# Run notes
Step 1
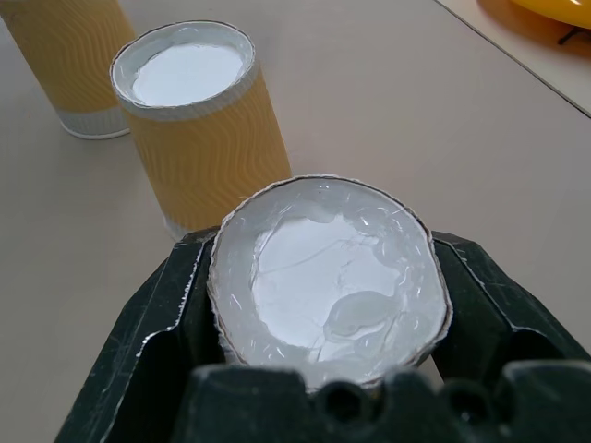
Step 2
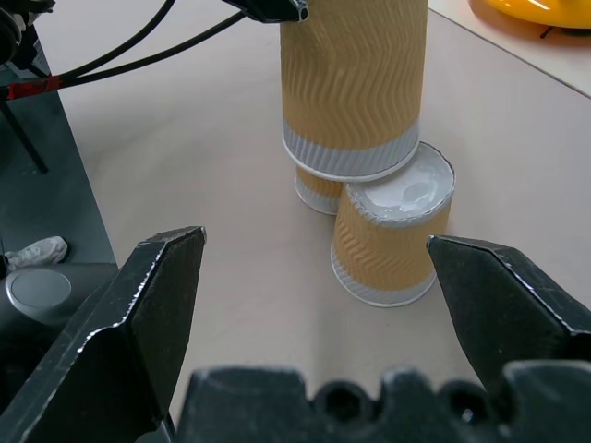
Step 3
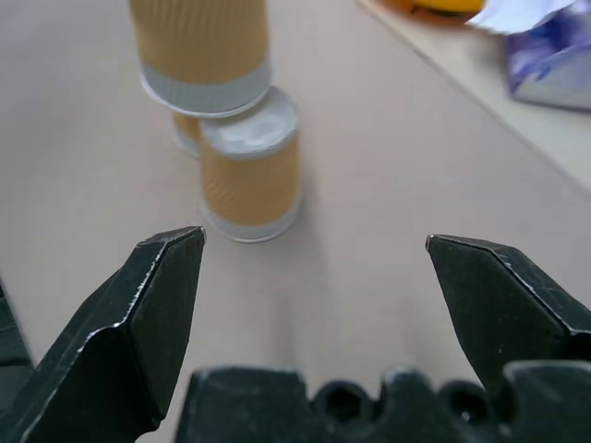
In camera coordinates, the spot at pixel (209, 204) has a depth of 0.23 m.
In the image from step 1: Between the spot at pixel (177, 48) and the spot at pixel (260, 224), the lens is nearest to the spot at pixel (260, 224).
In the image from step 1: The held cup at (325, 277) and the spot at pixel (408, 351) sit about 0.02 m from each other.
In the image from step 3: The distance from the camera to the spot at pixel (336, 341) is 0.22 m.
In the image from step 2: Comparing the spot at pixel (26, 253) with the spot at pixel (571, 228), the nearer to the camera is the spot at pixel (571, 228).
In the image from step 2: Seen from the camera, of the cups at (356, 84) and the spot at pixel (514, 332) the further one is the cups at (356, 84).
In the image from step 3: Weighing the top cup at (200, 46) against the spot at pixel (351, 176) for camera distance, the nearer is the top cup at (200, 46).
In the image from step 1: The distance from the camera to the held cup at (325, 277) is 0.07 m.
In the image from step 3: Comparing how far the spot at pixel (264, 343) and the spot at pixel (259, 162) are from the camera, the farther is the spot at pixel (264, 343).
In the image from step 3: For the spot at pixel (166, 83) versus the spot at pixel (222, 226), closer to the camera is the spot at pixel (166, 83).
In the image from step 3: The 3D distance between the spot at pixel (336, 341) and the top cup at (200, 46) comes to 0.17 m.
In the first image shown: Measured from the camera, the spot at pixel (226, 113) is 0.12 m away.
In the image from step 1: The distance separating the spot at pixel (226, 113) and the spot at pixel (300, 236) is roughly 0.06 m.
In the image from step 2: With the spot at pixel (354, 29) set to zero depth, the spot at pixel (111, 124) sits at 0.22 m.
